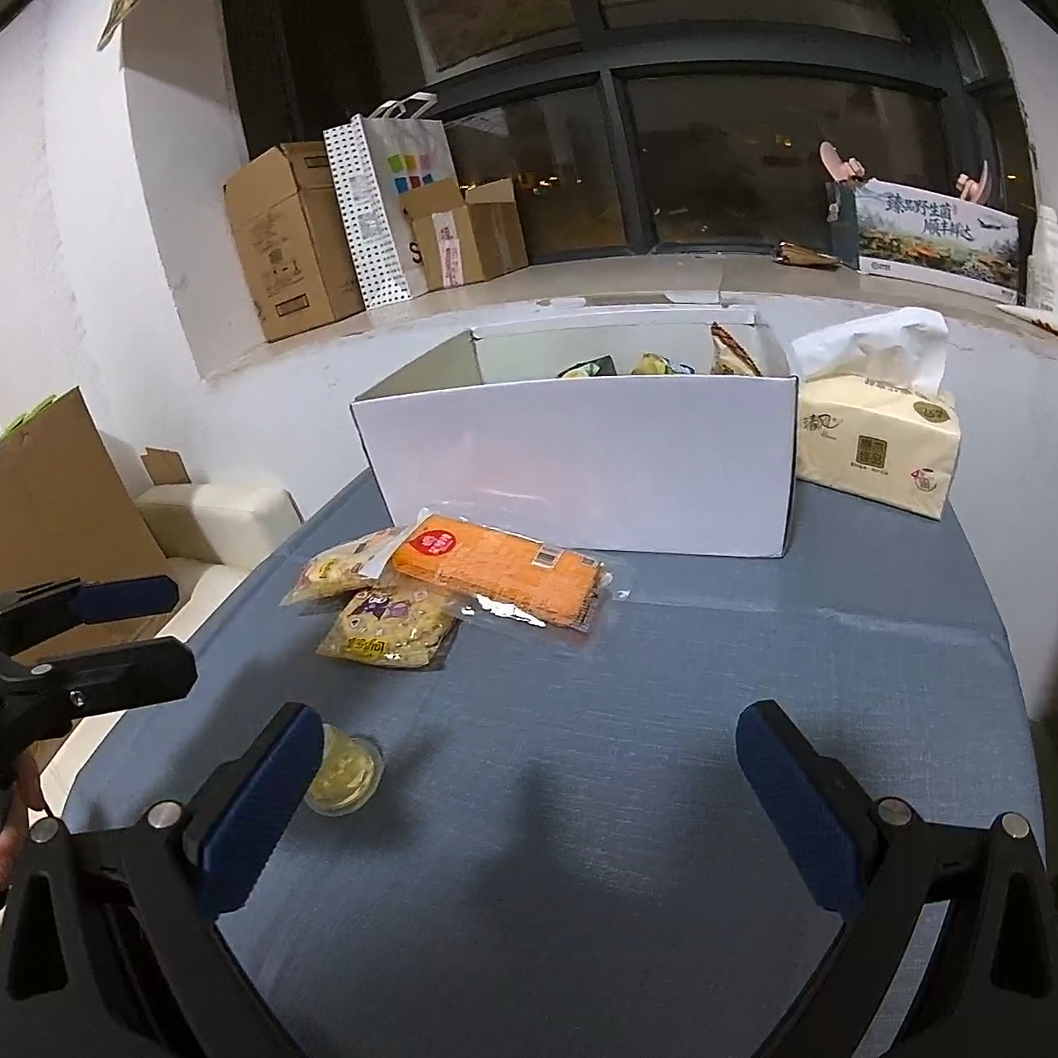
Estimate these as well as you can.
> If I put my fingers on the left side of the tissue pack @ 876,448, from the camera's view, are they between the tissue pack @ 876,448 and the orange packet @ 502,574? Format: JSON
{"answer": "yes"}
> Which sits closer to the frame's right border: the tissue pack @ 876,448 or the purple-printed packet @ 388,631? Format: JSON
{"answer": "the tissue pack"}
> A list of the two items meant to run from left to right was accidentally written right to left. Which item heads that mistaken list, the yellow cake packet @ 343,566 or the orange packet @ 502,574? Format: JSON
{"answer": "the orange packet"}
